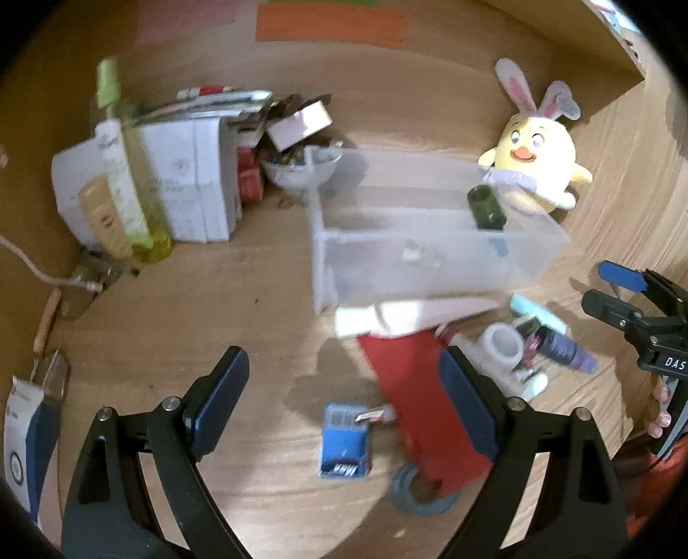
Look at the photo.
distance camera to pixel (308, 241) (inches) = 11
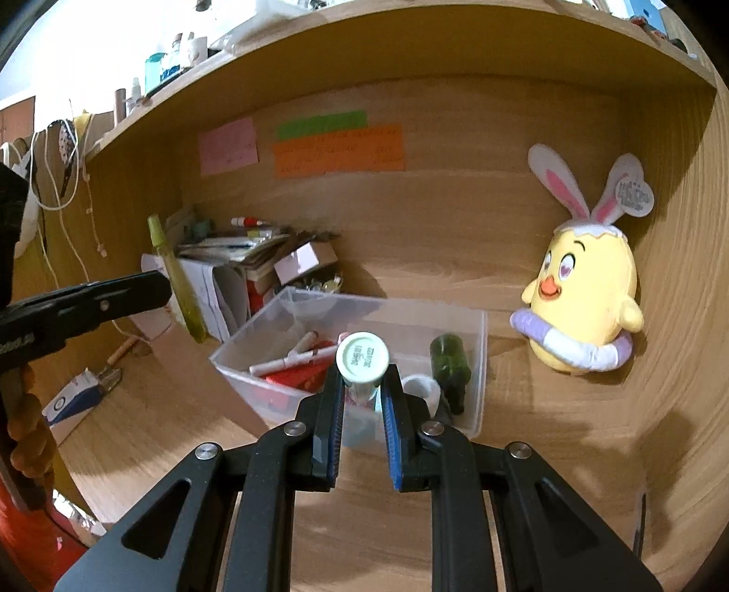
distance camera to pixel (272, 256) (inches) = 17
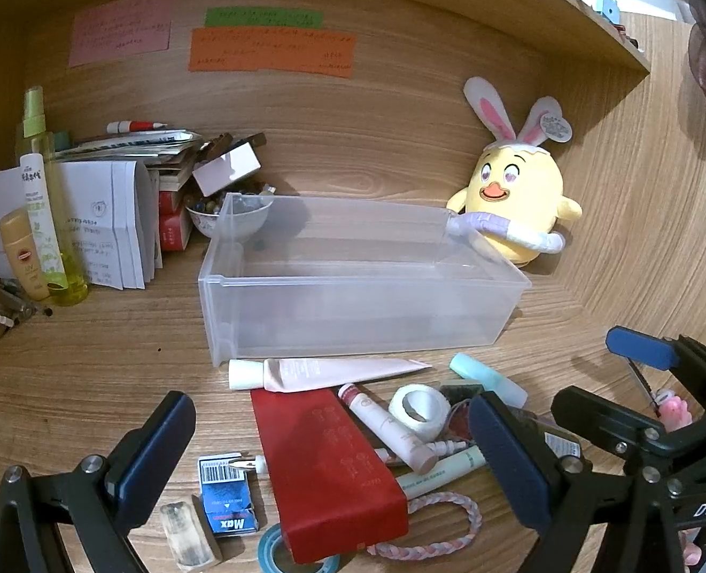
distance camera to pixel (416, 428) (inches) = 7
